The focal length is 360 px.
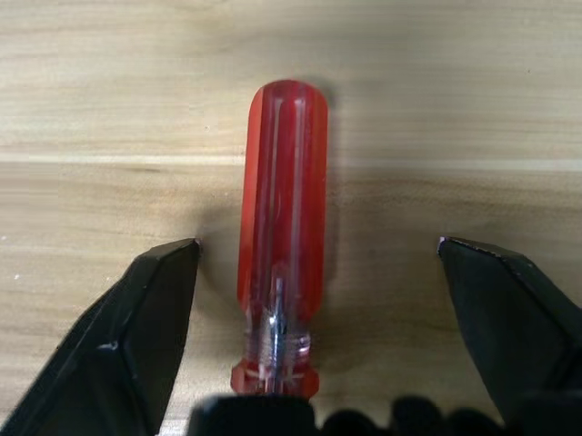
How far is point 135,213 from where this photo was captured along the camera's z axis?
0.113m

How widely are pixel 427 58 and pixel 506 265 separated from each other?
7.7 cm

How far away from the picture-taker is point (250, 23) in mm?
124

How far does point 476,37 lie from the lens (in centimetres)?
11.8

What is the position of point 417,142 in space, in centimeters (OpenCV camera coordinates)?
(4.0, -2.5, 11.1)

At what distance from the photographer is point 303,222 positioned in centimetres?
9.3

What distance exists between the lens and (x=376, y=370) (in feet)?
0.320

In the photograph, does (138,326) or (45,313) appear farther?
(45,313)

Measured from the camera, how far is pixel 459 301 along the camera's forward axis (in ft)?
0.288

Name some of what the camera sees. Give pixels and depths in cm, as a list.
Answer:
- red-handled screwdriver (281,236): 9.1 cm

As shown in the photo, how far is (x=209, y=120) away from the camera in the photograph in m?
0.118

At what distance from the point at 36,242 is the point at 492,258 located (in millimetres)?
130

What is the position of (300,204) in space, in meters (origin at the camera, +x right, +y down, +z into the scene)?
(0.003, -0.004, 0.094)

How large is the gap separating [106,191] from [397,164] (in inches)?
3.66

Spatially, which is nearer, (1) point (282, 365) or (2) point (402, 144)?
(1) point (282, 365)

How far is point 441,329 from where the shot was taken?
0.324 ft

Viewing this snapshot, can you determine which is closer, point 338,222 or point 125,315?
point 125,315

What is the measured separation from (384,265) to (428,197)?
0.082ft
